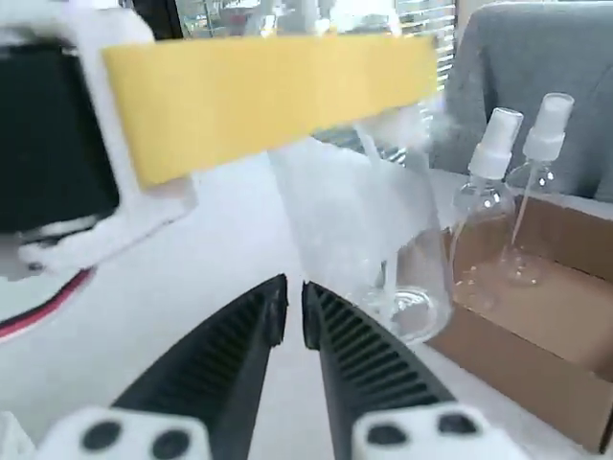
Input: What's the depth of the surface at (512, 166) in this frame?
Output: 0.495 metres
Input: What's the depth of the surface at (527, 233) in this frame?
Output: 0.360 metres
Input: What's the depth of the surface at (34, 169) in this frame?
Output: 0.069 metres
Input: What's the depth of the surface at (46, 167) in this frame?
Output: 0.070 metres
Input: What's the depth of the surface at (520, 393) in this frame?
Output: 0.244 metres
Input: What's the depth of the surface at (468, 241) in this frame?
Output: 0.357 metres
